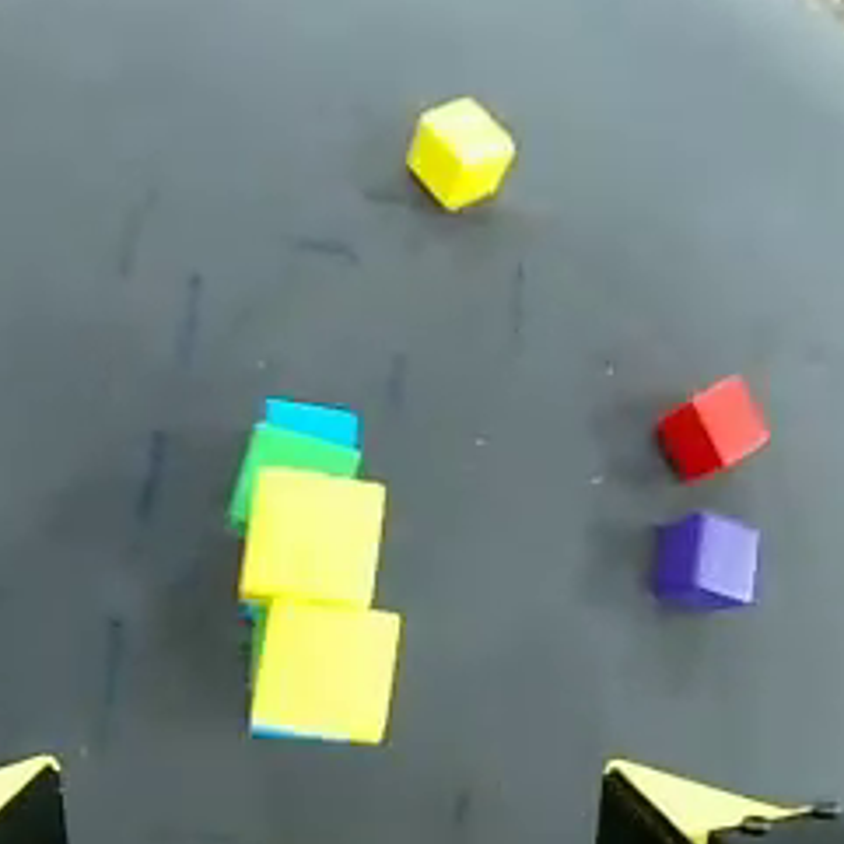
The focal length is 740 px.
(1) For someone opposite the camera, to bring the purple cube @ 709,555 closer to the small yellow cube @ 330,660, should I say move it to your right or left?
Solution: right
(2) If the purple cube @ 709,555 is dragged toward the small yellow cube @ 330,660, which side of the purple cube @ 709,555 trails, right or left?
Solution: right
